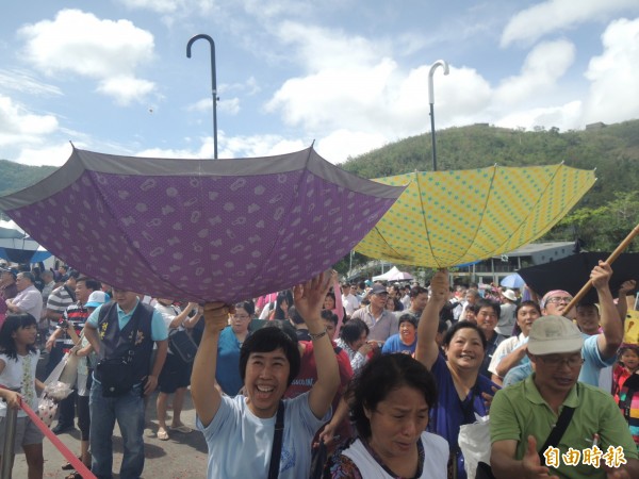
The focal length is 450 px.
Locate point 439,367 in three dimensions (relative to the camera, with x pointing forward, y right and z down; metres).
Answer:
(2.79, 0.74, 0.79)

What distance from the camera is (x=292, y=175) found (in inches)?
59.9

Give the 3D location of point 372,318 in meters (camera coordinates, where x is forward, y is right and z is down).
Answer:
(6.87, 0.80, 1.20)

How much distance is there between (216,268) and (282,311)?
5341mm

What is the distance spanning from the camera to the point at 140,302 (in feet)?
14.4

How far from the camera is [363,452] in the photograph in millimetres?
1839

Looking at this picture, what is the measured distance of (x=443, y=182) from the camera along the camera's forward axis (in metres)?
2.44

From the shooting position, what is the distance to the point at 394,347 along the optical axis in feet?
15.0

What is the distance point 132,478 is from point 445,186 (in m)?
3.79

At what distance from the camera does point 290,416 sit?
2.18 metres

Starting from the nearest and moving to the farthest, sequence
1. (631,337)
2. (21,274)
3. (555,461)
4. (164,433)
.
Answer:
(555,461) → (631,337) → (164,433) → (21,274)

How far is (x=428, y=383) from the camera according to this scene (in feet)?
6.40

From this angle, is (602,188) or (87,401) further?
(602,188)

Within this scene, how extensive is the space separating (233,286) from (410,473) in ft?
3.48

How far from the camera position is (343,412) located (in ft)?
8.02

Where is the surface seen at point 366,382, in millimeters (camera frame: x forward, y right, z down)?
(1997, 209, 631)

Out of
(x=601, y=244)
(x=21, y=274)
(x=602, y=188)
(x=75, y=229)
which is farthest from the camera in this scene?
(x=602, y=188)

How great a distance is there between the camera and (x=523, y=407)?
84.2 inches

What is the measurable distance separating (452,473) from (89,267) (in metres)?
2.05

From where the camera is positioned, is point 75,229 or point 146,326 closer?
point 75,229

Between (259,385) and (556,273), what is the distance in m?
3.15

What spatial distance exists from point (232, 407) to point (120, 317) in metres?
2.52

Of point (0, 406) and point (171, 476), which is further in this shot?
point (171, 476)
